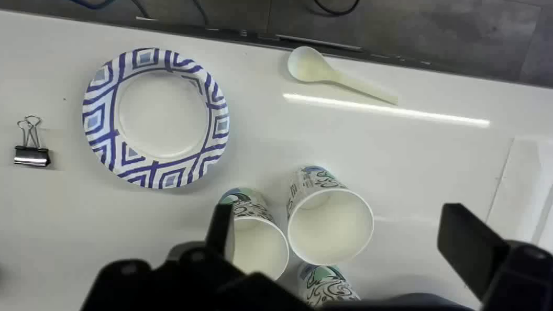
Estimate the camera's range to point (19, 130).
422 mm
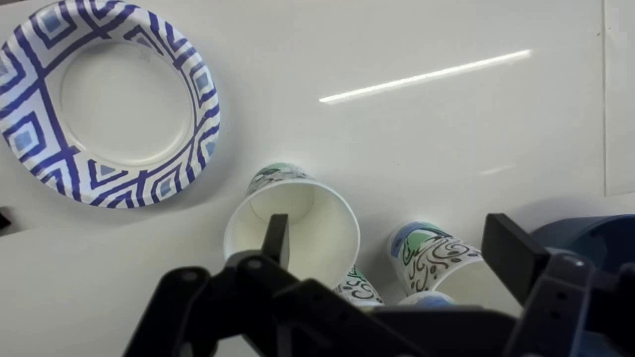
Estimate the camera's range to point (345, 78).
323 mm
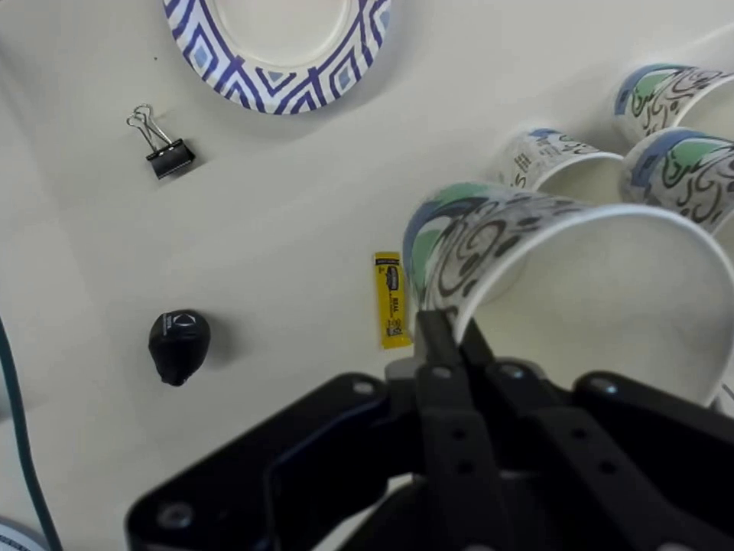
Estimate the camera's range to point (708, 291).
180 mm
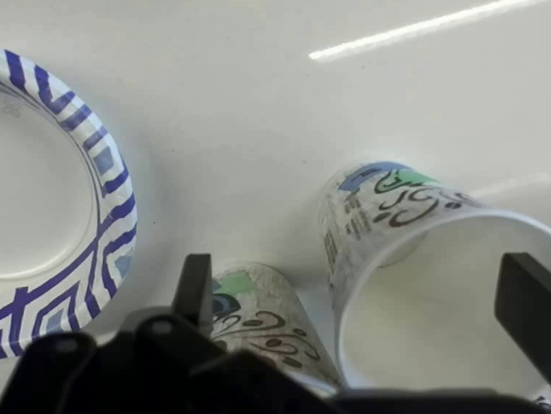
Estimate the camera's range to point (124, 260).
247 mm
